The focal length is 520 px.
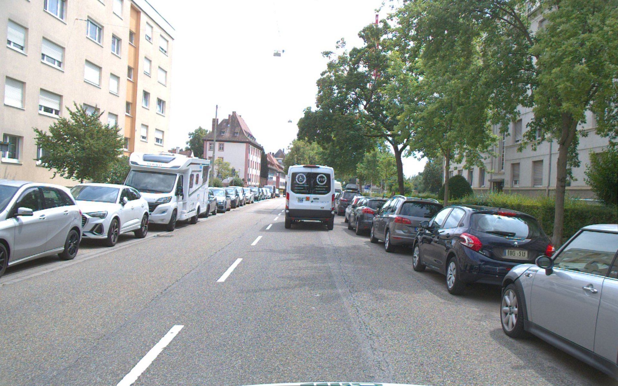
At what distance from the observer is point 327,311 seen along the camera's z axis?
21.9 ft

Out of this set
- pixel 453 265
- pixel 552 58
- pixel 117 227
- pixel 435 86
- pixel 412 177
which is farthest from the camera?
pixel 412 177

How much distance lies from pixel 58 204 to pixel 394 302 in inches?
282

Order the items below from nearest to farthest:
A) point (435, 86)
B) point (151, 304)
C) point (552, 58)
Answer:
point (151, 304)
point (552, 58)
point (435, 86)

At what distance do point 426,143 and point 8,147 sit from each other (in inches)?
798

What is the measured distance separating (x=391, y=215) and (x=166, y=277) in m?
7.56

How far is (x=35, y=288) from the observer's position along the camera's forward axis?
25.9 ft

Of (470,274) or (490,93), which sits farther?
(490,93)

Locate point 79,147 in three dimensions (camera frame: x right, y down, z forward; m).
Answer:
(-12.22, -2.12, 27.12)

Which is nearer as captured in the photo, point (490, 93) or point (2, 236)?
point (2, 236)

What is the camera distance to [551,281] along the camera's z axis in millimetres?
5360

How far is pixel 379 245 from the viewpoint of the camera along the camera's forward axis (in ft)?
53.1

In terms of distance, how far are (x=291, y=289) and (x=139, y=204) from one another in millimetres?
9147

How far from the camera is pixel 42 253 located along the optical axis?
9.91 metres

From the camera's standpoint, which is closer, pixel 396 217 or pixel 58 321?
pixel 58 321

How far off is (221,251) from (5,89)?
64.0 ft

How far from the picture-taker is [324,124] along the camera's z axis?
39.9m

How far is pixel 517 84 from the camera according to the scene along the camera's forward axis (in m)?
16.3

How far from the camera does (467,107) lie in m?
15.0

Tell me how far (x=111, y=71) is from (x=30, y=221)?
31493 millimetres

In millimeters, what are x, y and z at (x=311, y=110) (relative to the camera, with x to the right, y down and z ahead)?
(-186, -5469, 37690)

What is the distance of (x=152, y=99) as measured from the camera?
4663 cm

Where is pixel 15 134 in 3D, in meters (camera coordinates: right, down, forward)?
(-15.47, -2.73, 26.90)
